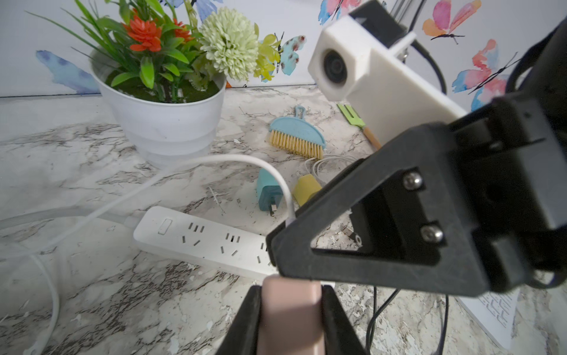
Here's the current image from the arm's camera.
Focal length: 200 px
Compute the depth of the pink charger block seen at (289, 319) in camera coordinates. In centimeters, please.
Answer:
7.3 centimeters
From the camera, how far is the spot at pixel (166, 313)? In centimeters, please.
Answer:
19.1 centimeters
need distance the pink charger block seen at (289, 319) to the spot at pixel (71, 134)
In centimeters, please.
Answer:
36.5 centimeters
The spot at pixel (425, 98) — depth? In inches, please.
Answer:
3.8 inches
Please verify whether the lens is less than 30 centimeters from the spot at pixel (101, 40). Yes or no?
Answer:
yes
